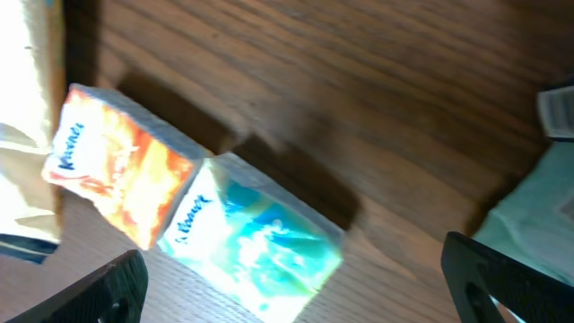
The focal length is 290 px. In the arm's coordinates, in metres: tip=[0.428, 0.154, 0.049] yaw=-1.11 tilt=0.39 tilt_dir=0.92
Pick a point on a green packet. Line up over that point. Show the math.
Green packet: at (246, 234)
Going straight down, the gripper lands at: (296, 237)
Gap right in the picture ~ -0.022 m
Gap up in the picture ~ 0.001 m
Picture right, in the arm's axes = (cos(yaw), sin(yaw)) = (cos(-1.11), sin(-1.11)) = (0.445, -0.896)
Picture up, in the arm's axes = (-sin(yaw), cos(yaw)) = (0.896, 0.445)
Move = gap right * picture right + gap up * picture up = -0.022 * (0.445, -0.896) + 0.001 * (0.896, 0.445) = (-0.009, 0.020) m
New position = tip + move = (0.428, 0.154) + (-0.009, 0.020) = (0.419, 0.174) m
Distance to move = sqrt((-0.009)**2 + 0.020**2) = 0.022 m
Already lined up (within 0.02 m)? 0.022 >= 0.02, so no
